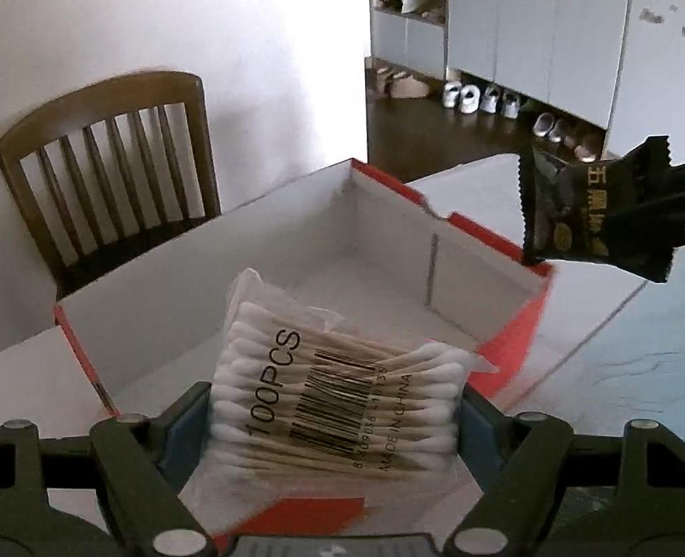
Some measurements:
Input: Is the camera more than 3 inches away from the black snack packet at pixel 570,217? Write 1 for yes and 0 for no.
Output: 1
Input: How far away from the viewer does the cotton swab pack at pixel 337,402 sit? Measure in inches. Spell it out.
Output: five inches
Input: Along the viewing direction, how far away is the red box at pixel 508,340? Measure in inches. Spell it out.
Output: thirteen inches
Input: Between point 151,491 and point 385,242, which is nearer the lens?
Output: point 151,491
